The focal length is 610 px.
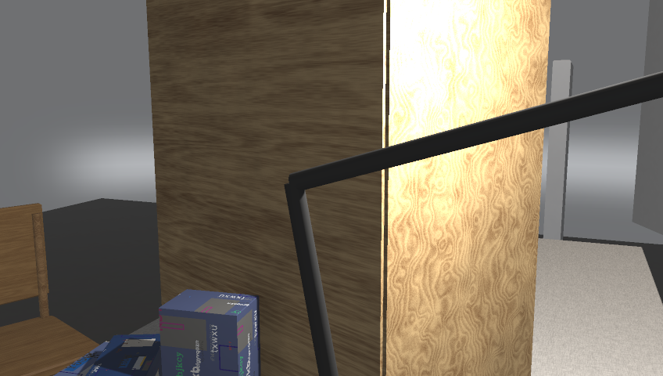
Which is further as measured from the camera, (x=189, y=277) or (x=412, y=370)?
(x=189, y=277)

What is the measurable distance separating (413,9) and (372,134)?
115 millimetres

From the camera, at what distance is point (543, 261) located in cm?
135.2

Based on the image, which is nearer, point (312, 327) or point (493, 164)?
point (312, 327)

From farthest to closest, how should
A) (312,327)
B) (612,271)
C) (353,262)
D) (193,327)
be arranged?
(612,271) > (193,327) > (353,262) > (312,327)

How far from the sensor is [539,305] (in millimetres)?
1077

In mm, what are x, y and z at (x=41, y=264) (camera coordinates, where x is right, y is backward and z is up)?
(-970, -2029, -255)

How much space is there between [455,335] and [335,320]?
134mm

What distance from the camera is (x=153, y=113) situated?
0.81 meters

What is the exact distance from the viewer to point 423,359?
601mm

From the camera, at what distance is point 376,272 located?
0.55m

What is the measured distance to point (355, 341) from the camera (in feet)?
1.91

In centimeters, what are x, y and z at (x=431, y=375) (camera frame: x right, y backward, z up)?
(10.2, -61.5, -19.0)

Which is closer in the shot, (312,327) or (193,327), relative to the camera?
(312,327)

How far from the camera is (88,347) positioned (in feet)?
5.99

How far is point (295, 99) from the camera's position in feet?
1.98

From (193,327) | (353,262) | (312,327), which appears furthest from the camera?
(193,327)

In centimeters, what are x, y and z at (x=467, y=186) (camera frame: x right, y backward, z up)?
(14.0, -62.2, 0.1)

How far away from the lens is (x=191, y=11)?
71.8cm

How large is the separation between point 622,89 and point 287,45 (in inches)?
14.87

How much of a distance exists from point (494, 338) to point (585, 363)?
24.3 cm

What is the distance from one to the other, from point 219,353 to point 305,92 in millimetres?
278

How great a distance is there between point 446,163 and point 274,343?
277mm
